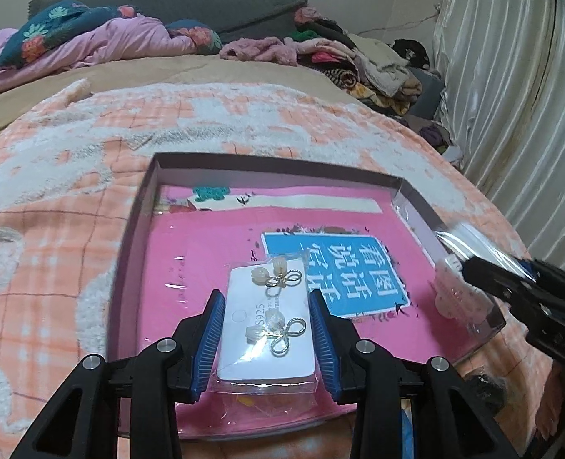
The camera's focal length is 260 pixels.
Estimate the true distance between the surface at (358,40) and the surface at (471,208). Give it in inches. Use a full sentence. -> From the surface at (358,40) to the surface at (471,208) it is 68.5 in.
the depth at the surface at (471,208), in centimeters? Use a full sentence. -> Measured from the camera, the surface at (471,208) is 40.7 cm away.
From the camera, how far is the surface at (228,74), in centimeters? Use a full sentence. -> Measured from the camera, the surface at (228,74) is 74.2 cm away.
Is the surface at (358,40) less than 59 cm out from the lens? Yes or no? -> no
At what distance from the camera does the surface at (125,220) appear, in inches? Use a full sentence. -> From where the picture was taken, the surface at (125,220) is about 7.4 in away.
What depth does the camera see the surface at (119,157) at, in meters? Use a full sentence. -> The surface at (119,157) appears at a camera distance of 0.249 m.
